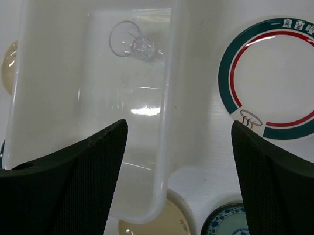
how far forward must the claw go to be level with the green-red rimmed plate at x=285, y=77 18.5 centimeters
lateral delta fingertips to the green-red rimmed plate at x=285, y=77 16.5 centimeters to the right
